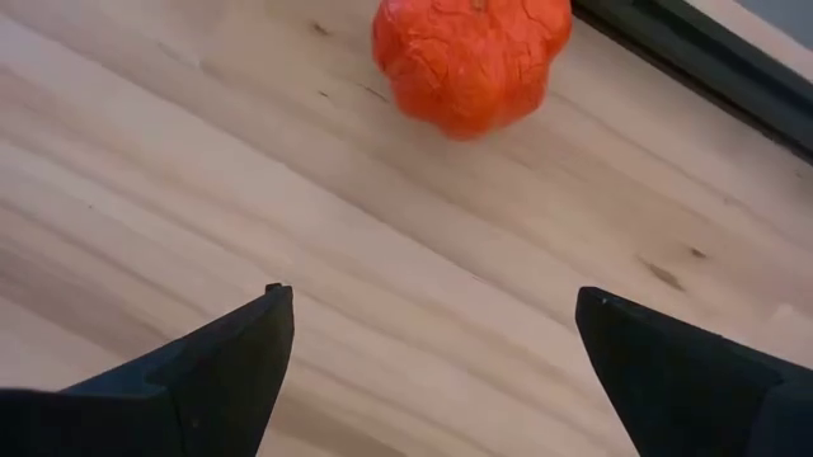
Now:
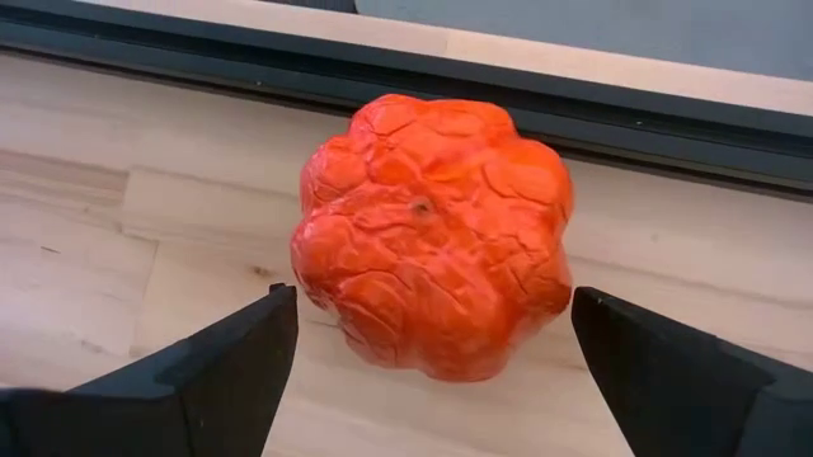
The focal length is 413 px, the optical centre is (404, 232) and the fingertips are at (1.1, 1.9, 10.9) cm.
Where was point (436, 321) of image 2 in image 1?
[465, 80]
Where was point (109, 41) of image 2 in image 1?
out of view
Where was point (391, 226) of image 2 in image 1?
[456, 14]
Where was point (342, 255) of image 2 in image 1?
[418, 23]
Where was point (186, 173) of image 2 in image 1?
out of view
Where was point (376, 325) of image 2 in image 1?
[427, 73]
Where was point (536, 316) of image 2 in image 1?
[521, 101]
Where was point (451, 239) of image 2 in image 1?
[490, 33]
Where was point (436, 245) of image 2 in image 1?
[480, 34]
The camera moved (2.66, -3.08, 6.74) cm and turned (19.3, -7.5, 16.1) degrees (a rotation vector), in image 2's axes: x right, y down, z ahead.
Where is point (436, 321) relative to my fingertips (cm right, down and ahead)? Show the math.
Same point in image 1: (465, 80)
Lens distortion: small
With the camera's turn undone = (465, 80) rotated by (-19.3, 7.5, -16.1) degrees = (491, 205)
Disparity in y = 205 - 321 = -116 px
Pixels from centre = 205 - 232 = -27 px
Depth = (focal length * move down - pixels from centre * move ahead) / disparity = (413 * (-3.08) - (-27) * 6.74) / (-116) = (-1272.04 - (-181.98)) / (-116) = -1090.06 / (-116) = 9.4 cm
Right of the camera = (x - centre x) * depth / focal length = (436 - 404) * 9.4 / 413 = 0.7 cm
Down from the camera = (y - centre y) * depth / focal length = (321 - 232) * 9.4 / 413 = 2.0 cm
Offset = (right, down, depth) - fingertips = (0.7, 2.0, 9.4) - (1.1, 1.9, 10.9) = (-0.4, 0.1, -1.5) cm
If I closed now, would that point be between the fingertips? yes
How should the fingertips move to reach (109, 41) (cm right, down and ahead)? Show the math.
Same point in image 1: out of view, so can't triangulate
Depth ~ 16.1 cm
Right of the camera ~ -11.6 cm
Down from the camera ~ -7.6 cm
Offset = (right, down, depth) - fingertips = (-11.6, -7.6, 16.1) - (1.1, 1.9, 10.9) = (-12.7, -9.5, 5.2) cm
If I closed now, would that point be between the fingertips? no
